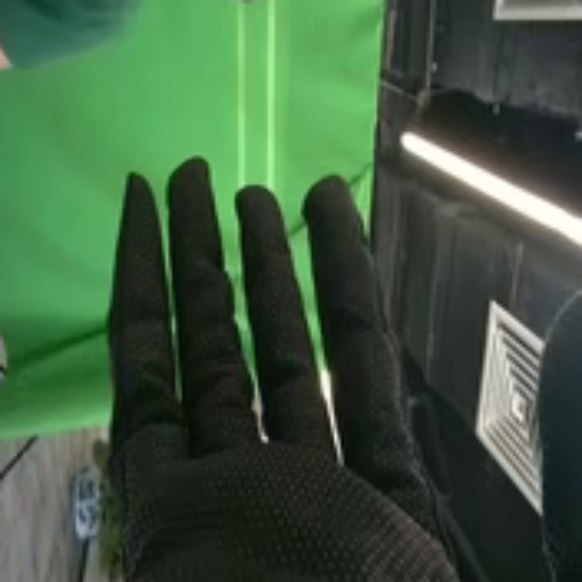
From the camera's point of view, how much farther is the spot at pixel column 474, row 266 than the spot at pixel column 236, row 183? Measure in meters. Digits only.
0.66

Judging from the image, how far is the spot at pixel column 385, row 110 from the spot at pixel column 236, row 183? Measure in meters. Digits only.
1.64

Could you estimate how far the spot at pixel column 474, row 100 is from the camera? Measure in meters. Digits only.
2.14

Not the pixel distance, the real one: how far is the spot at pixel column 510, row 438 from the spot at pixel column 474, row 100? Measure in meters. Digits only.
1.04

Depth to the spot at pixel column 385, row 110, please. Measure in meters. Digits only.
2.65

